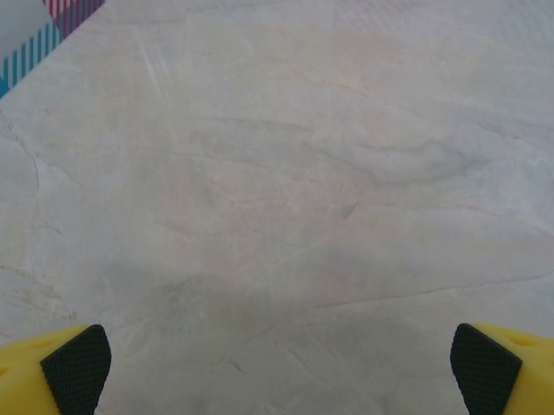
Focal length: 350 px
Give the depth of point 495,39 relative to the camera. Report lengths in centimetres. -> Approximately 25.9 centimetres
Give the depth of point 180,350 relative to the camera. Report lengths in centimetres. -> Approximately 14.1 centimetres
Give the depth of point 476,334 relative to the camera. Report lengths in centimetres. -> Approximately 8.2 centimetres
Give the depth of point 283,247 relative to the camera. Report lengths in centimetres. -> Approximately 16.6 centimetres
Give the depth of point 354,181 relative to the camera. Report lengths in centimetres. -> Approximately 18.7 centimetres
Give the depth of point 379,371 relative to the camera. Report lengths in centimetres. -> Approximately 13.2 centimetres
